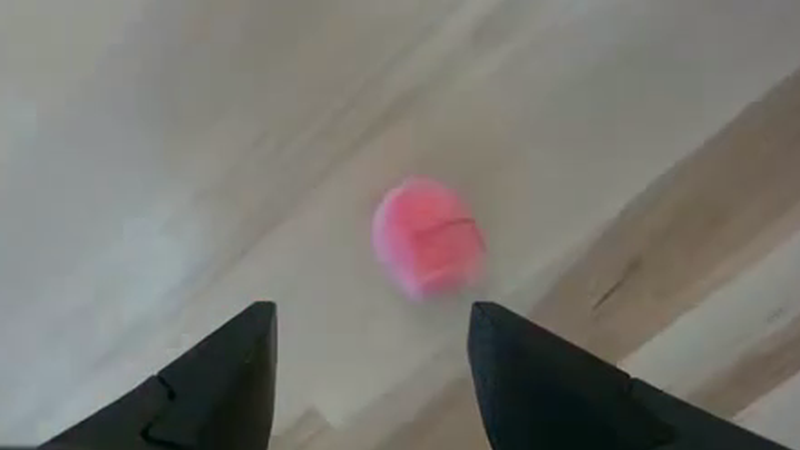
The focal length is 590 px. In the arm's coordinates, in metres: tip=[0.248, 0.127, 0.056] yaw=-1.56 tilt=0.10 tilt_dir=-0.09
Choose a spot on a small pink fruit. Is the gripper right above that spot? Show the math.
Small pink fruit: pixel (427, 238)
Going straight down, the gripper lands at: (360, 224)
Offset right in the image ~ 0.020 m
Offset up in the image ~ -0.003 m
Image right, in the arm's axes = (cos(yaw), sin(yaw)) = (cos(-1.56), sin(-1.56)) = (0.011, -1.000)
Image up, in the arm's axes = (-sin(yaw), cos(yaw)) = (1.000, 0.011)
Move = offset right * image right + offset up * image up = 0.020 * (0.011, -1.000) + (-0.003) * (1.000, 0.011) = (-0.003, -0.020) m
Target = tip + move = (0.248, 0.127) + (-0.003, -0.020) = (0.245, 0.107) m
Length of the move = sqrt((-0.003)**2 + (-0.020)**2) = 0.02022 m
Lined up (within 0.02 m)? 0.02022 >= 0.02, so no
